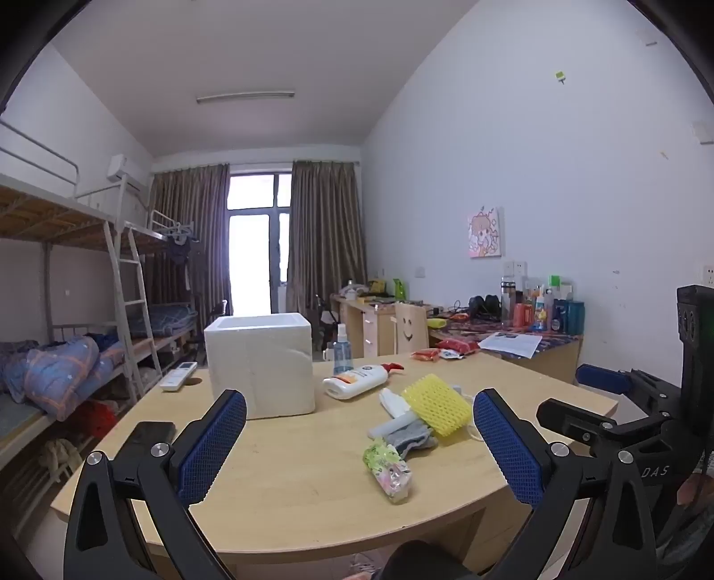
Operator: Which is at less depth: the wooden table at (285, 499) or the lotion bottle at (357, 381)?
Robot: The wooden table
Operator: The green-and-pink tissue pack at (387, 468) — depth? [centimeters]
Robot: 26.5 centimeters
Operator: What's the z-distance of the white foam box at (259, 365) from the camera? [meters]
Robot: 0.417 meters
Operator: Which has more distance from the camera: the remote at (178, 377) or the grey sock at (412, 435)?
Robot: The remote
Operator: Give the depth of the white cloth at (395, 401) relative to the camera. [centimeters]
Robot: 45.8 centimeters
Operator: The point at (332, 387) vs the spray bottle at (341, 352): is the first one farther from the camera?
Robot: No
